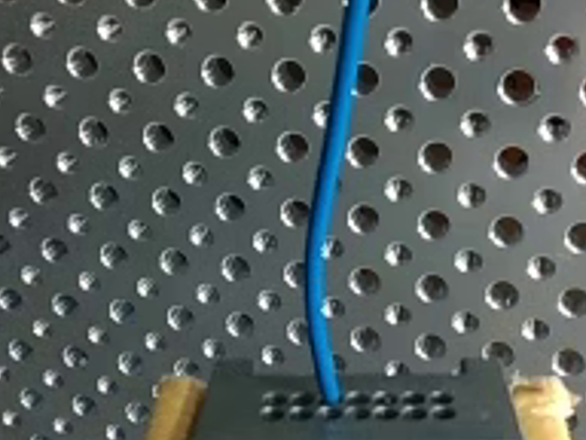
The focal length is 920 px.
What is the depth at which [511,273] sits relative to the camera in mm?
253

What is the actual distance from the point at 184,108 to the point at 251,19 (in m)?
0.034

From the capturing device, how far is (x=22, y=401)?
0.328m

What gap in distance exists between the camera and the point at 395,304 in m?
0.268

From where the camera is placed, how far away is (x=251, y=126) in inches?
10.12

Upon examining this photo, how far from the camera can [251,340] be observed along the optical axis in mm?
288

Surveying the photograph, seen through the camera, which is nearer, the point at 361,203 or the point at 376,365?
the point at 361,203

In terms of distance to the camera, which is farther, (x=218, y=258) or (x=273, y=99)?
(x=218, y=258)

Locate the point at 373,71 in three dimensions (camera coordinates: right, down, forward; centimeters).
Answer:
(2.1, -3.9, 24.5)

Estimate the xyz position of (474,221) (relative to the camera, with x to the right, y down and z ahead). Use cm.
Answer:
(5.0, 0.0, 25.0)

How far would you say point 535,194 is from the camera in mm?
242

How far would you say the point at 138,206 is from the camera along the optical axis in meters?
0.279

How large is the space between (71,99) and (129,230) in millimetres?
42

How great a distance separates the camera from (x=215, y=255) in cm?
27.8

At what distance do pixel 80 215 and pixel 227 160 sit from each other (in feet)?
0.176

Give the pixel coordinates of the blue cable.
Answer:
[328,190]

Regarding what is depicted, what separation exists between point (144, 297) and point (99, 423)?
5.8cm

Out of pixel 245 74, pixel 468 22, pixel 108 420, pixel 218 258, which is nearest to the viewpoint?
pixel 468 22
